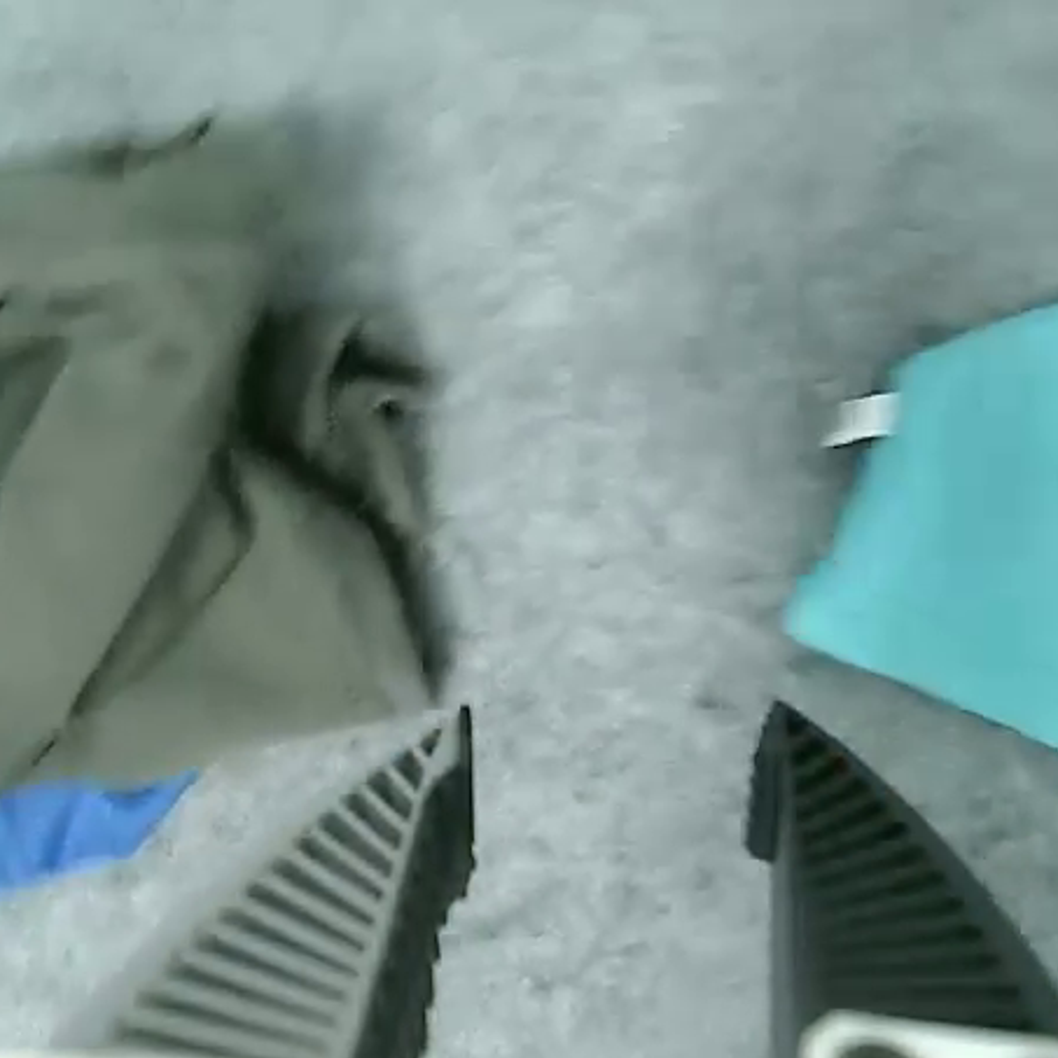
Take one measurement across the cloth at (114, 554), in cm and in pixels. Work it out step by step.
Physical span: about 13.7 cm
Opposite edges: (63, 156), (144, 783)
Span in pixels = sqrt((144 - 63)^2 + (783 - 156)^2) = 632 px
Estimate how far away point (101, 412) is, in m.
0.204
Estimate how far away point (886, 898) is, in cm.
9.5
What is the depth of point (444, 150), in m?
0.226
